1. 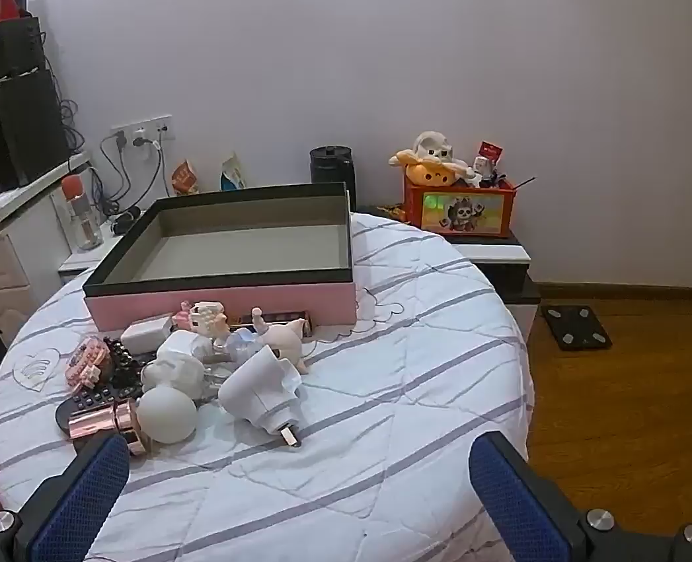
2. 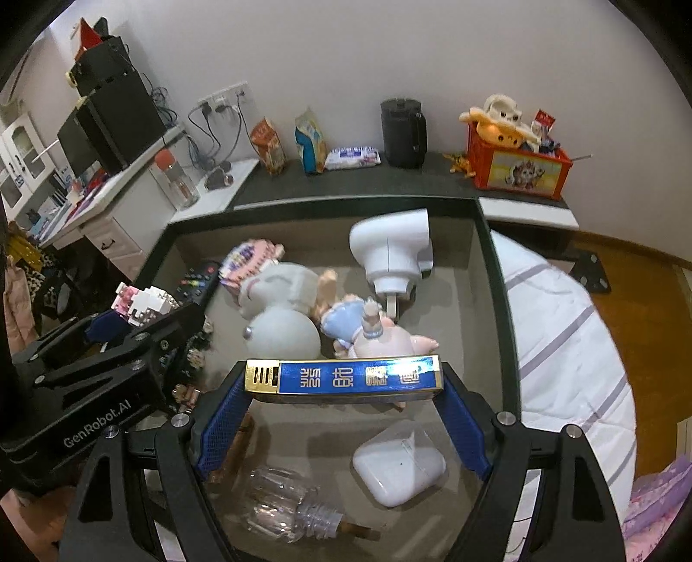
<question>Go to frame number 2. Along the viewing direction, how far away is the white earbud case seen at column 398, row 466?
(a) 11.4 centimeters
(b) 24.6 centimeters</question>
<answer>(a)</answer>
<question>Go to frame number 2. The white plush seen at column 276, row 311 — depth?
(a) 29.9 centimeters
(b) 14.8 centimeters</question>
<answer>(b)</answer>
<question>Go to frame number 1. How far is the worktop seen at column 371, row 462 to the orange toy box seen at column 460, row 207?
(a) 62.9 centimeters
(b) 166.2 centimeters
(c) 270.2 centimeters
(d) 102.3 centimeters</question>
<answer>(d)</answer>
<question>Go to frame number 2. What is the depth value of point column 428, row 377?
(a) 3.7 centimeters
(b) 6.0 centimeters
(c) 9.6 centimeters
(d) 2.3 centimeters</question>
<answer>(c)</answer>
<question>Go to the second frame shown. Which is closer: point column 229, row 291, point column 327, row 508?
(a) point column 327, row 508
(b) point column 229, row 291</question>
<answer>(a)</answer>
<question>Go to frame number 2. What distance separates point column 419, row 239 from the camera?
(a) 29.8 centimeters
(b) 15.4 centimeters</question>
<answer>(b)</answer>
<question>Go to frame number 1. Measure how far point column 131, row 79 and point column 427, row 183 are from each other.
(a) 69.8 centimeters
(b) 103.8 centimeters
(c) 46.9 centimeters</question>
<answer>(b)</answer>
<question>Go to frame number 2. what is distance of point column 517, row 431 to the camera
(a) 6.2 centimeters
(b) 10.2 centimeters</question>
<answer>(a)</answer>
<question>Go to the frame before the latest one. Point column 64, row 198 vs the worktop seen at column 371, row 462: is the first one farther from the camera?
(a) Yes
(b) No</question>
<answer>(a)</answer>
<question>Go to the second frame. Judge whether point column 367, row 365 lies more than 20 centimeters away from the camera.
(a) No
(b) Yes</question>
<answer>(a)</answer>
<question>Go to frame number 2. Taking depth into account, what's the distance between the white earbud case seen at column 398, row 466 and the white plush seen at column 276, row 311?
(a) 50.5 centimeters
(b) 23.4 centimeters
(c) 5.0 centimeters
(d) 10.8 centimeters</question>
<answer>(d)</answer>
